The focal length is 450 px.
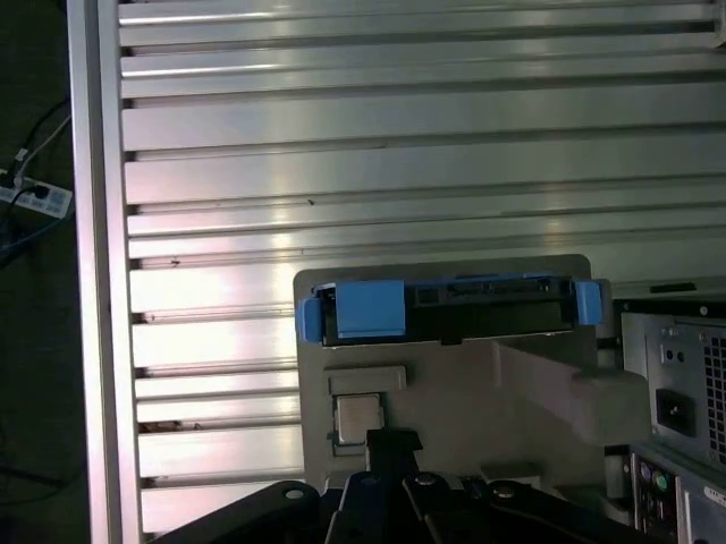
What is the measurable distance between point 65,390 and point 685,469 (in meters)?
1.318

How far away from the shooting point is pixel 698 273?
1.105 ft

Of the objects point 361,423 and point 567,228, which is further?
point 567,228

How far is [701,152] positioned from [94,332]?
475mm

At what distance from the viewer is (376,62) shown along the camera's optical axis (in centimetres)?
33.7

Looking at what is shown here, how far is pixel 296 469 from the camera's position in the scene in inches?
12.87

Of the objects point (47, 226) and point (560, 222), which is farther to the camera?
point (47, 226)

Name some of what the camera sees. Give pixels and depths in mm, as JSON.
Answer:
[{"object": "holder", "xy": [475, 396], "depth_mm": 323}, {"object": "chip", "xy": [356, 419], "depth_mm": 312}, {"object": "disk", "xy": [453, 309], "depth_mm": 177}]

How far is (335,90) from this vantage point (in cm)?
33.6

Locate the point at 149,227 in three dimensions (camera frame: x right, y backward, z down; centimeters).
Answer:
(-15.6, -33.0, -3.8)

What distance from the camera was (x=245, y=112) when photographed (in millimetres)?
334

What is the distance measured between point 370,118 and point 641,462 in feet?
1.027

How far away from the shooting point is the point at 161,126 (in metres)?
0.333

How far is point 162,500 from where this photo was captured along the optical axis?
0.324 meters

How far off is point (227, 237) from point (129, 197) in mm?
78

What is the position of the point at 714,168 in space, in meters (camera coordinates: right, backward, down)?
(0.270, -0.339, -0.084)

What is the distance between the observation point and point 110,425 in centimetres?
32.7

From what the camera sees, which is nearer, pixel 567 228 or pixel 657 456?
pixel 657 456
